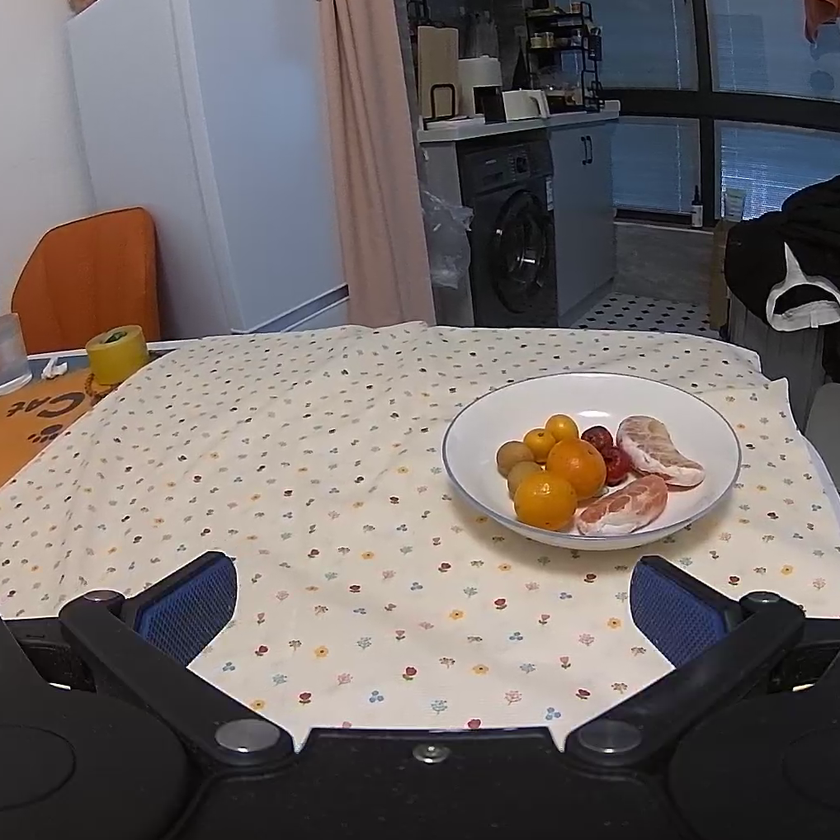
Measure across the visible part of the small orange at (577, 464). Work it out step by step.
Actual size ≈ 4.1 cm
Edge pixels: (555, 444), (601, 486)
Apparent size = sqrt((601 - 555)^2 + (486 - 444)^2) = 62 px
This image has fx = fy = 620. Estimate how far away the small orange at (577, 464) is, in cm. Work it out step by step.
Depth = focal length * actual size / apparent size = 620 * 4.1 / 62 = 41.0 cm
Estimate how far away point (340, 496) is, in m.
0.45
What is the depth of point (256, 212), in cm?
118.7
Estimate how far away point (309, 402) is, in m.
0.58
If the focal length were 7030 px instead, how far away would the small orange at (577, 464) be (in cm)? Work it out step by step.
Depth = focal length * actual size / apparent size = 7030 * 4.1 / 62 = 464.9 cm
